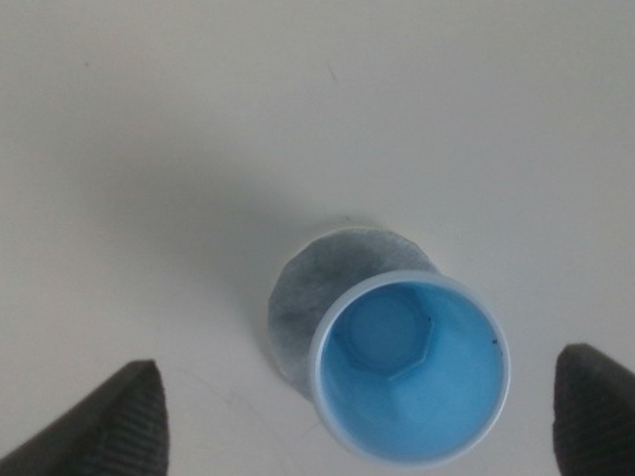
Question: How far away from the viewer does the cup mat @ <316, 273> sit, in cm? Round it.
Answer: 29 cm

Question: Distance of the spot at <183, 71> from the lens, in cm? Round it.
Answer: 29 cm

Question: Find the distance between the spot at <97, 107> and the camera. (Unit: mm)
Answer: 285 mm

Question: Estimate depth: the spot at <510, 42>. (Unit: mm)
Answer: 303 mm

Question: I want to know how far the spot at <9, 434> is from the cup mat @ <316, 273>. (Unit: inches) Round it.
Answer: 6 in

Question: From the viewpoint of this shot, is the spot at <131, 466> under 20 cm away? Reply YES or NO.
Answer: YES

